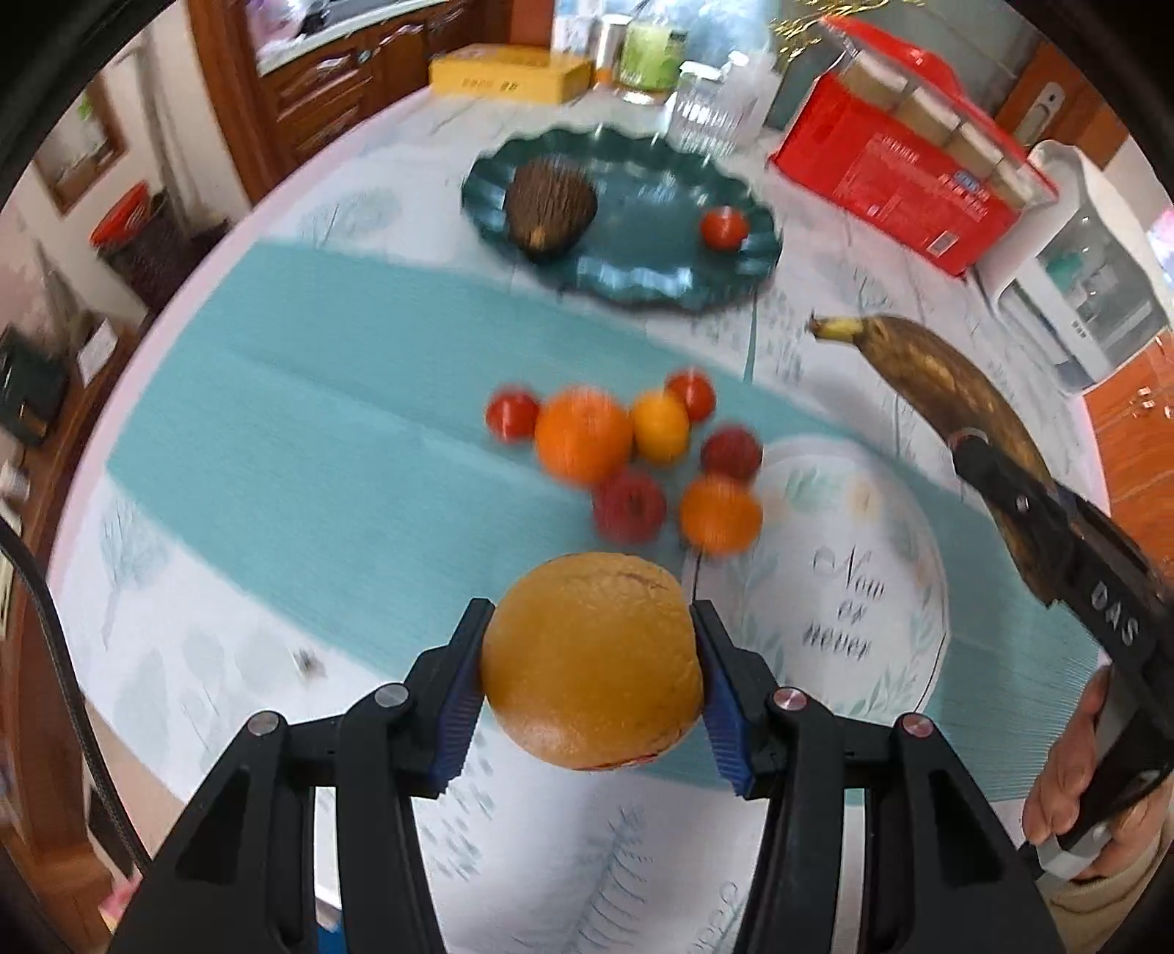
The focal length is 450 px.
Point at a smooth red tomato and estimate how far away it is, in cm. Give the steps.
Position in the image: (511, 415)
Endpoints: (504, 442), (518, 388)
Size in the image = √((518 − 504)² + (442 − 388)²) = 56 px
Actual size ≈ 2.7 cm
Distance from the camera = focal length × actual size ÷ size in the image = 450 × 2.7 ÷ 56 = 21.7 cm
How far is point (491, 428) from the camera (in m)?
0.215
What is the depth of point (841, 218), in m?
0.364
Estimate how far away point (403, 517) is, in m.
0.209
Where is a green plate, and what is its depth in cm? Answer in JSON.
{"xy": [642, 253], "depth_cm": 28.1}
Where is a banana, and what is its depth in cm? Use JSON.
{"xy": [923, 369], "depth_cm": 13.8}
